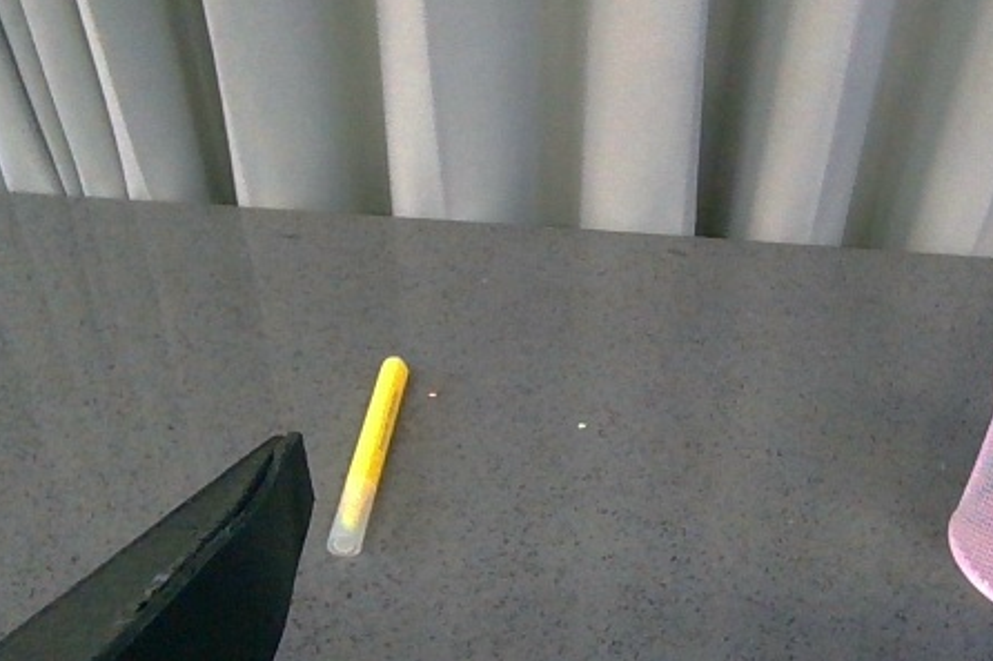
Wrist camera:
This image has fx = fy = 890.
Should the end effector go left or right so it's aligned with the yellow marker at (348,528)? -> left
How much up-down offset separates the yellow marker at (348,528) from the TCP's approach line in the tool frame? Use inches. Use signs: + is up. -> -9.2
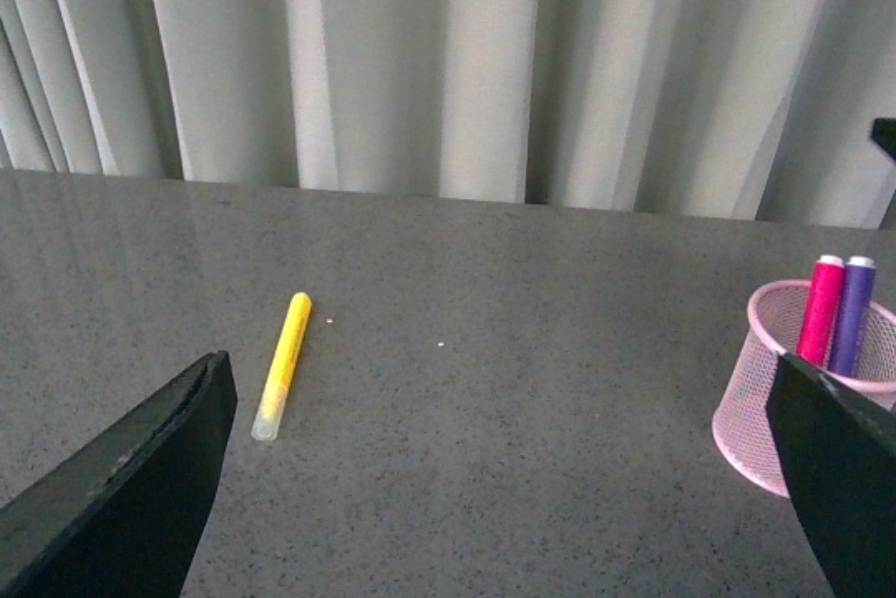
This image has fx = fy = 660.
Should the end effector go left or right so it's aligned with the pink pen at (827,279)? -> right
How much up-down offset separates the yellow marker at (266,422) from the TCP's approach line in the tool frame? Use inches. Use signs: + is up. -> -9.2
